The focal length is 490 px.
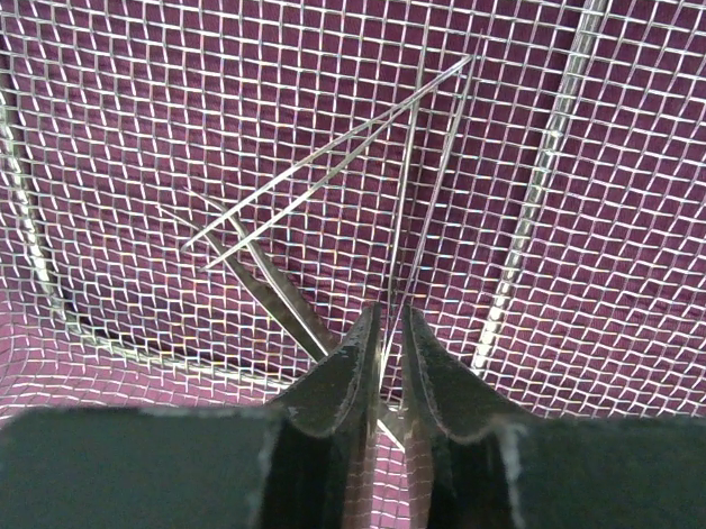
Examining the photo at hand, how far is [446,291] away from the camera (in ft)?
0.488

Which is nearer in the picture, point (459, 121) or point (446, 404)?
point (446, 404)

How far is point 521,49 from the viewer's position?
113mm

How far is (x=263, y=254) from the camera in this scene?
156 millimetres

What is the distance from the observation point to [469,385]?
86 millimetres

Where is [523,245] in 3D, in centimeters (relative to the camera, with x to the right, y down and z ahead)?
(5.0, -0.6, 13.8)

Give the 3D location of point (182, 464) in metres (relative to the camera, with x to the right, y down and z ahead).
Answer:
(-0.011, 0.013, 0.033)

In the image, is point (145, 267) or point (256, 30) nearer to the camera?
point (256, 30)

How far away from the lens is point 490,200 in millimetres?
133

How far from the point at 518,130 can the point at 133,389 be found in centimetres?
16.8

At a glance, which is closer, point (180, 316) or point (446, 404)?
point (446, 404)

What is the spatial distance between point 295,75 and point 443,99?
39mm

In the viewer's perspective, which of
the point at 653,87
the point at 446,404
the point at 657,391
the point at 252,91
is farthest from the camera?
the point at 657,391

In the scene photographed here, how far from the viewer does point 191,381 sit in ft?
0.627

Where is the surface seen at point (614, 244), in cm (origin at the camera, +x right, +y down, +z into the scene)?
(7.4, -0.6, 13.2)

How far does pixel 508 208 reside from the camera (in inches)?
5.25

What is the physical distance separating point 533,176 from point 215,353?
12.5 centimetres

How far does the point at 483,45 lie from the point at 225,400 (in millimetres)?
153

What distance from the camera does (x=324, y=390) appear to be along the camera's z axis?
0.283ft

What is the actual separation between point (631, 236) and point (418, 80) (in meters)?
0.073

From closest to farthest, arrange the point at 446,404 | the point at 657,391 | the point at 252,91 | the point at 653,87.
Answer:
the point at 446,404
the point at 653,87
the point at 252,91
the point at 657,391

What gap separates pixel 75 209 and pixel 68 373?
6.9 centimetres

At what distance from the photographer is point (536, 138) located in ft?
0.402
